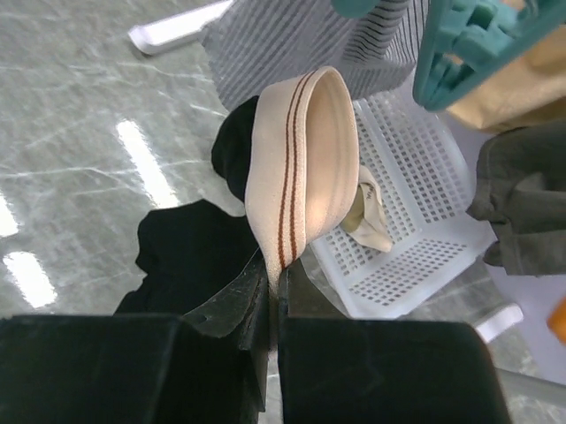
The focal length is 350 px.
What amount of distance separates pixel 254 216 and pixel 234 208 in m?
0.354

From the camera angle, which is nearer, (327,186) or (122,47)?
(327,186)

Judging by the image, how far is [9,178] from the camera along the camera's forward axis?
0.385m

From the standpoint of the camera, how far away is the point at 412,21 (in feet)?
0.874

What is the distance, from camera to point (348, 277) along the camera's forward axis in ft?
1.655

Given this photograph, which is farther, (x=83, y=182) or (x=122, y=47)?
(x=122, y=47)

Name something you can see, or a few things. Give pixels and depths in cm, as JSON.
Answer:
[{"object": "beige waistband", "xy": [302, 160], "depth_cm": 12.0}, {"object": "white perforated basket", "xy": [415, 239], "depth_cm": 55.3}, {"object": "grey striped cloth", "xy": [292, 44], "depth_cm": 28.3}]

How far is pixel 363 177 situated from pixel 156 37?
1.098 ft

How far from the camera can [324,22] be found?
26.3 cm

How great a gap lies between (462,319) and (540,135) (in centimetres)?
32.5

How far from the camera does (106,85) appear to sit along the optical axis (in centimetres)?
43.9

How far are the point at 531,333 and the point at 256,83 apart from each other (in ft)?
2.079

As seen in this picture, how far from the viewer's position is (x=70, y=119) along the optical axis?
1.367 feet

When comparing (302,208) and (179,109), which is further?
(179,109)

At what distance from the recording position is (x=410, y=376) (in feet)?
0.100

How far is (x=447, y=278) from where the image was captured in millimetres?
446

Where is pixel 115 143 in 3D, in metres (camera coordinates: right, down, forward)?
(-0.218, -0.083, 0.431)

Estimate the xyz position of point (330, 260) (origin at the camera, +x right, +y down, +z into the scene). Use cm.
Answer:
(4.5, 5.6, 39.0)
